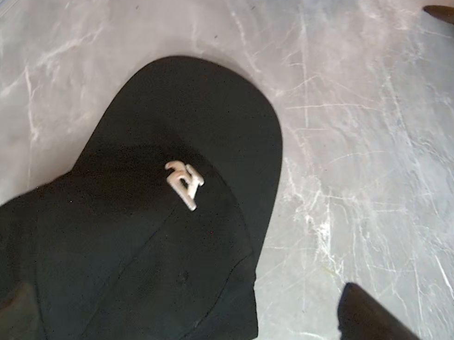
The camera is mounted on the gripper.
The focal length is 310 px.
the black cap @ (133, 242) along-axis offset from fingertips - 6.2 centimetres.
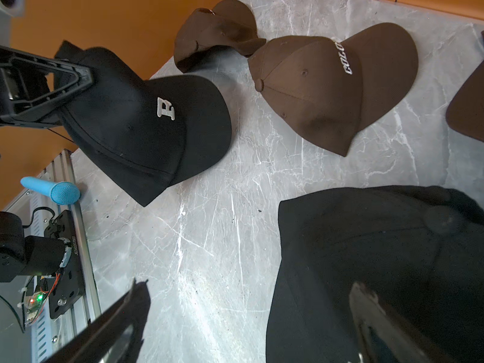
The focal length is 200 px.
the black cap @ (149, 150) along-axis offset from fingertips - 20.5 centimetres.
